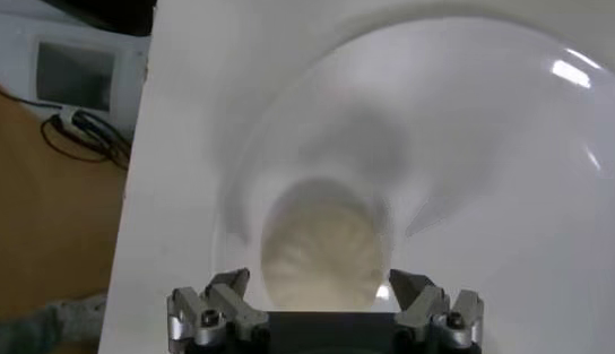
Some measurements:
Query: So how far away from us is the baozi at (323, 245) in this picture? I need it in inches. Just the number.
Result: 8.7
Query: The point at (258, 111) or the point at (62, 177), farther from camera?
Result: point at (62, 177)
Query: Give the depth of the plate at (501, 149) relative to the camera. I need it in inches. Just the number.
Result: 10.4
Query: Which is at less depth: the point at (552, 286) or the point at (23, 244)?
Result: point at (552, 286)
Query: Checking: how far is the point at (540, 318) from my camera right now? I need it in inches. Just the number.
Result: 10.3
